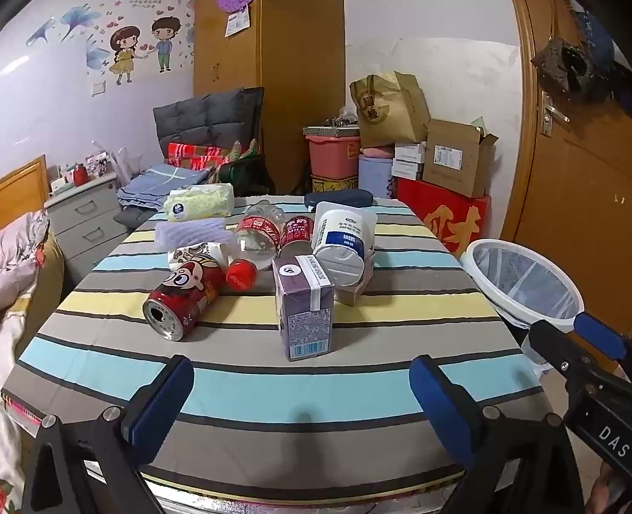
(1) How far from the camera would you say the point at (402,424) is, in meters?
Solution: 0.146 m
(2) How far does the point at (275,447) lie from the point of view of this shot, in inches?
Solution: 5.2 in
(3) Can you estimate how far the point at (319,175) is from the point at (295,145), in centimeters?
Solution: 18.6 cm
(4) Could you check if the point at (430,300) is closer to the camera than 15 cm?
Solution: no
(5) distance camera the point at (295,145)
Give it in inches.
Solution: 45.7 in
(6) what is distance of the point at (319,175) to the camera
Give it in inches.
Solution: 47.4 in
